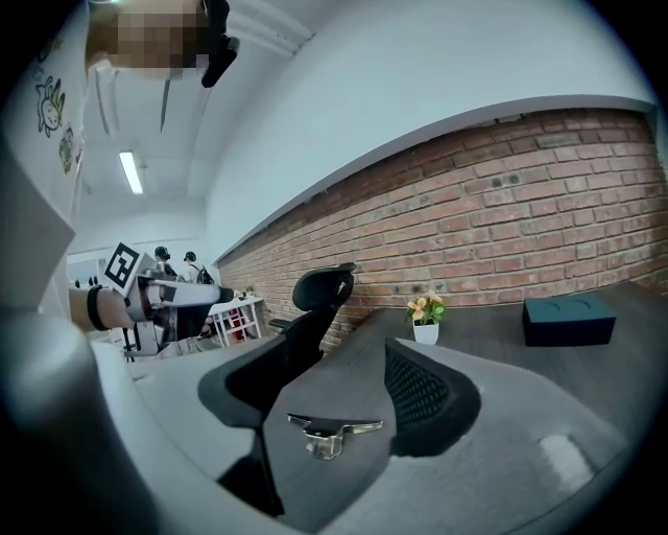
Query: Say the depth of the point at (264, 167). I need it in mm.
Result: 1033
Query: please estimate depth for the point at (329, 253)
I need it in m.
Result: 0.917
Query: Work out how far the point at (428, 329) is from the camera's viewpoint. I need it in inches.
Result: 14.3
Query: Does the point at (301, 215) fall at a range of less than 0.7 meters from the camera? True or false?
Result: False
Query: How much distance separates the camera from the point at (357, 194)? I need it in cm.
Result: 73.8
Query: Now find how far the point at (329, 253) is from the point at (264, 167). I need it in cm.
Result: 84.0
